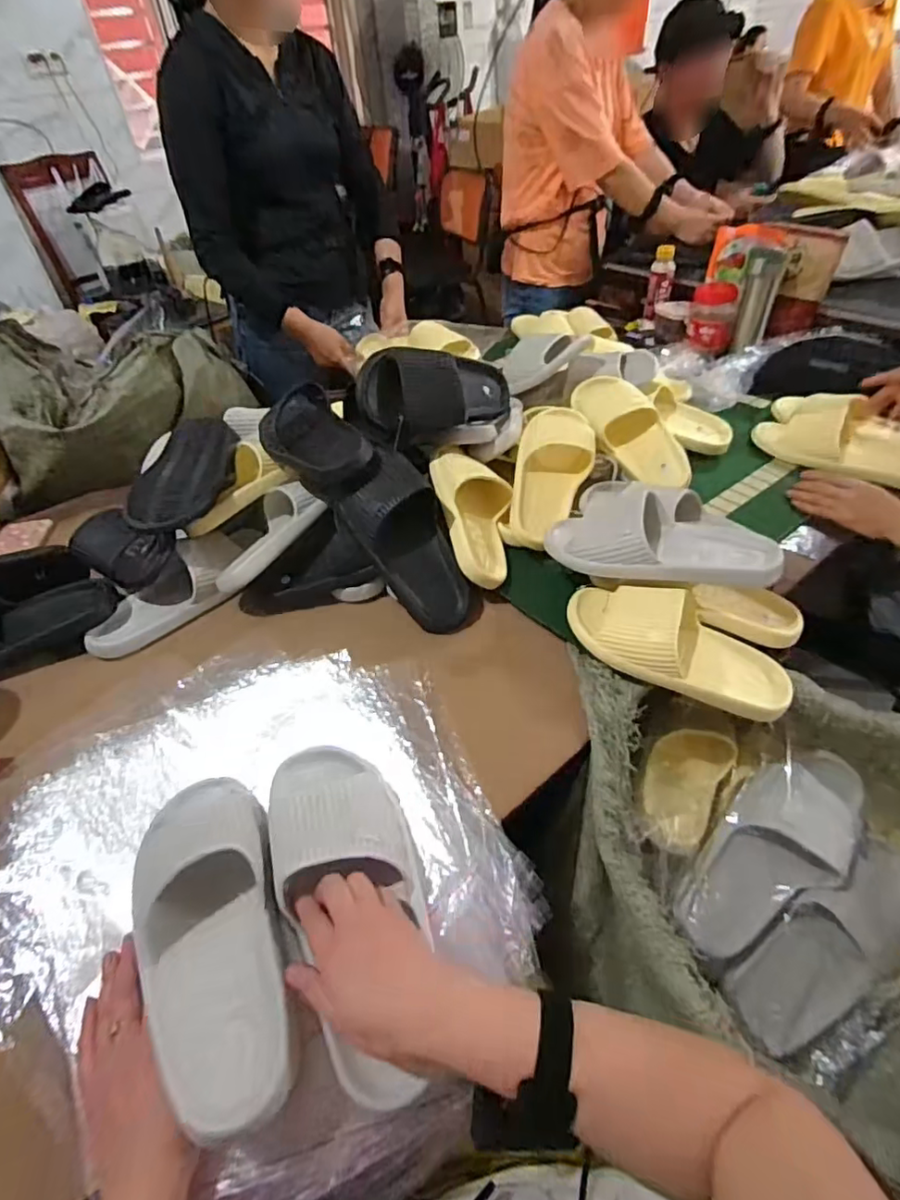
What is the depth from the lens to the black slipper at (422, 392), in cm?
86.0
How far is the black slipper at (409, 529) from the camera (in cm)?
76.3
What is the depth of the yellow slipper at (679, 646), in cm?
67.0
